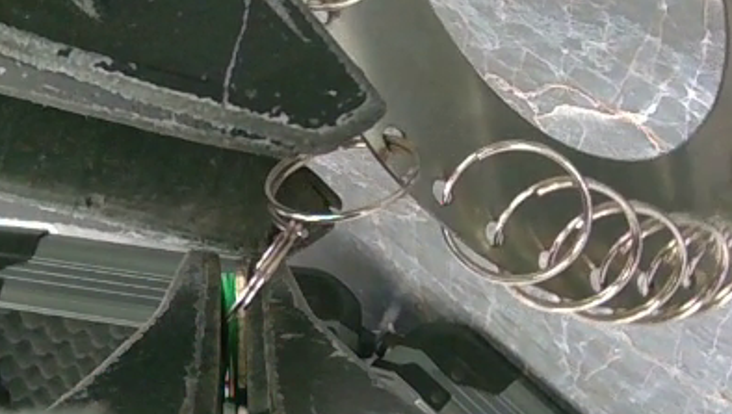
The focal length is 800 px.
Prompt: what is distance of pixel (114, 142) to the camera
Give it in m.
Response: 0.117 m

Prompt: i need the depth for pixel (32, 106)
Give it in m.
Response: 0.117 m

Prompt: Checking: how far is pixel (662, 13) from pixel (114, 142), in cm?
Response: 18.3 cm

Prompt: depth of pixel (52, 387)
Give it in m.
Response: 0.483 m

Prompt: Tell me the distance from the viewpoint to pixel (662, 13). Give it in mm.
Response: 245 mm

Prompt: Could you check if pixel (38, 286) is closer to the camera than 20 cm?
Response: no

